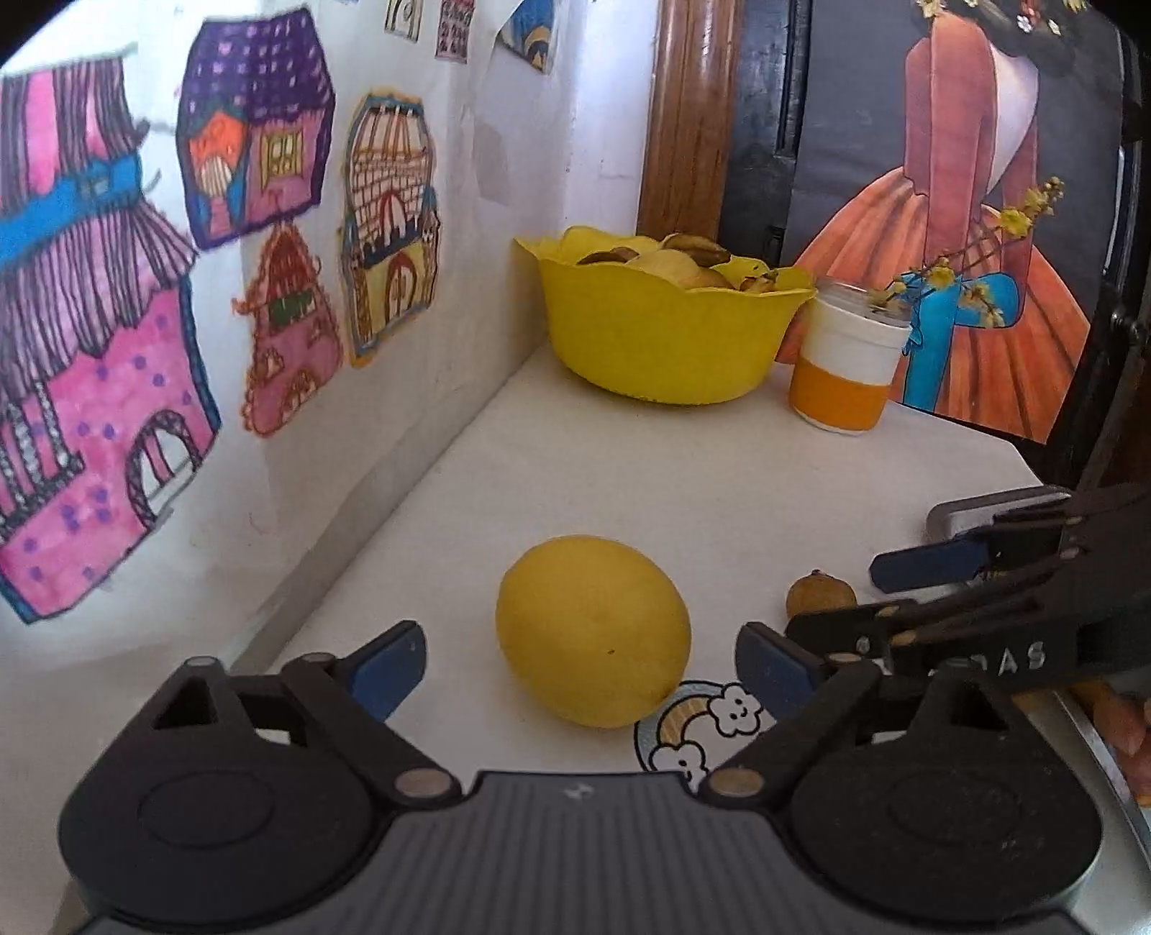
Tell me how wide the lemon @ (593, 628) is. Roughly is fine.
~6 cm
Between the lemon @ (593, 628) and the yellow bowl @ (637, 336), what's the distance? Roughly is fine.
~22 cm
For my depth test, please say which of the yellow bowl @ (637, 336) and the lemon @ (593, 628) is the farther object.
the yellow bowl
